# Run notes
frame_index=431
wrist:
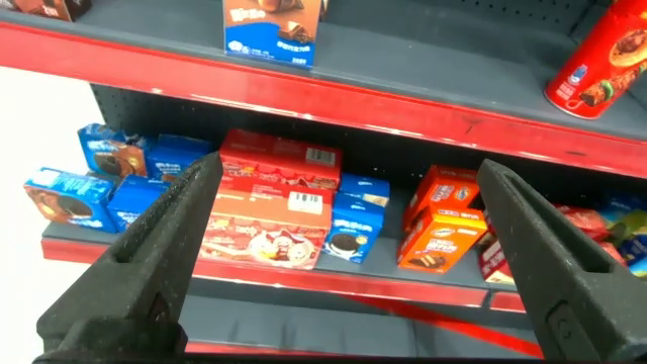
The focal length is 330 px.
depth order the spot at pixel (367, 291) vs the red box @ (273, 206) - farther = spot at pixel (367, 291)
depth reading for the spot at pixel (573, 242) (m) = 0.088
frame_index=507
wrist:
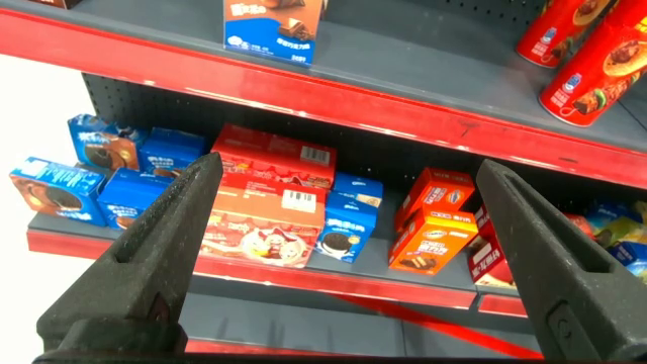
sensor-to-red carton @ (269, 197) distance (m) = 0.605
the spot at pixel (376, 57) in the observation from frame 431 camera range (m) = 0.389
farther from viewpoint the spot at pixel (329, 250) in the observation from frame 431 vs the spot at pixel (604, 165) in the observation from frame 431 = spot at pixel (329, 250) in the observation from frame 431
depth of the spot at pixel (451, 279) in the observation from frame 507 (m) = 0.728
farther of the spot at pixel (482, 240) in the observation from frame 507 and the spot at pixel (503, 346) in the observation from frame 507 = spot at pixel (503, 346) in the observation from frame 507
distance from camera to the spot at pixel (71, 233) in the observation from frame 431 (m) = 0.624
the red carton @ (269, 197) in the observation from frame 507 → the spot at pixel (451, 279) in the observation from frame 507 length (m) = 0.442
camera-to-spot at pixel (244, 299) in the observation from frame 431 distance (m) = 0.998
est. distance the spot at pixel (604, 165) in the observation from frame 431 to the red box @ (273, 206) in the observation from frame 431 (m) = 0.475
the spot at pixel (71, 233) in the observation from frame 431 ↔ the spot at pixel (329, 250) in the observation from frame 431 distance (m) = 0.501
